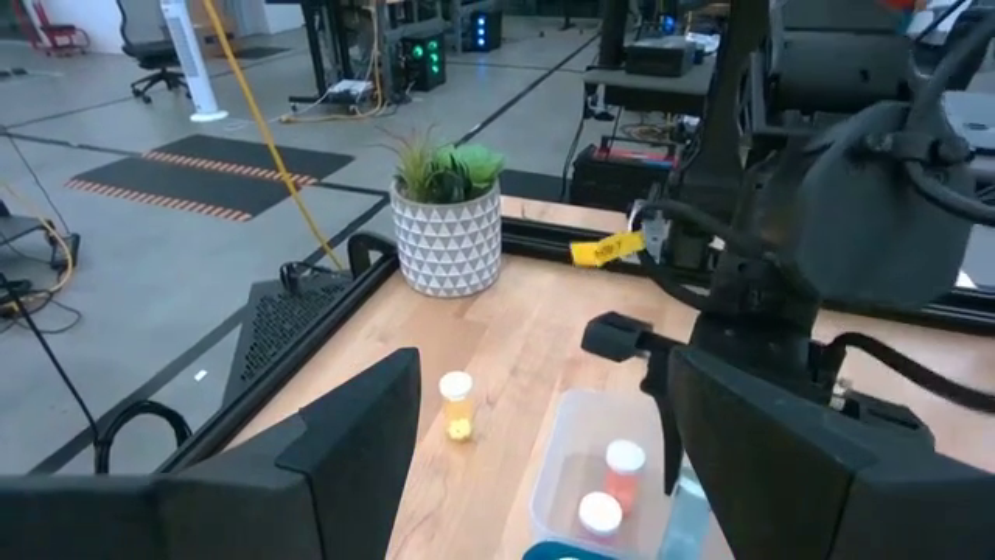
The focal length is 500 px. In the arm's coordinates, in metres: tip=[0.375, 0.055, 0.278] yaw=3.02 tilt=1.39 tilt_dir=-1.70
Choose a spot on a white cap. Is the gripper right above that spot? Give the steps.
White cap: at (624, 456)
Where the gripper would land: below the image
Gap right in the image: about 0.076 m
Gap up in the image: about 0.156 m
Image right, in the arm's axes = (cos(yaw), sin(yaw)) = (cos(3.02), sin(3.02)) = (-0.993, 0.121)
Image up, in the arm's axes = (-sin(yaw), cos(yaw)) = (-0.121, -0.993)
Move = gap right * image right + gap up * image up = 0.076 * (-0.993, 0.121) + 0.156 * (-0.121, -0.993) = (-0.094, -0.146) m
New position = tip + move = (0.375, 0.055) + (-0.094, -0.146) = (0.281, -0.091) m
Length of the move = sqrt((-0.094)^2 + (-0.146)^2) = 0.174 m
Lined up (within 0.02 m)? 0.174 >= 0.02, so no
